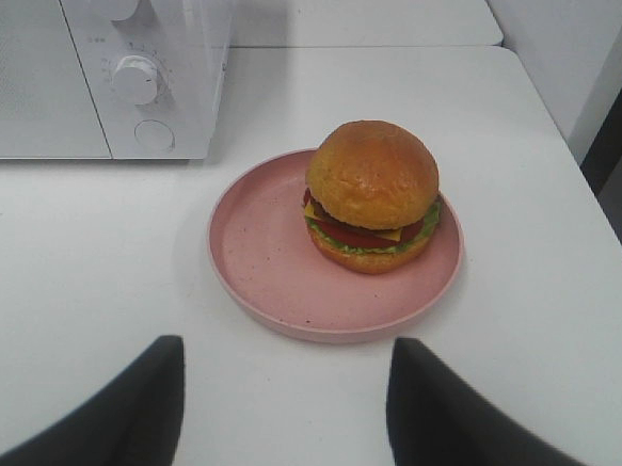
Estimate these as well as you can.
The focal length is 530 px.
- What's the approach distance from the fingertips to the burger at pixel (372, 194)? Say it as you would aloud.
- Two hundred seventy-five millimetres
- Work out how far the gripper fingertips are from the pink plate at pixel (268, 257). Say it as you would aloud.
- Three hundred forty-five millimetres
- How far is the burger at pixel (372, 194) laterally from where the fingertips are? Say it as you would aloud.
- Right: sixty-eight millimetres
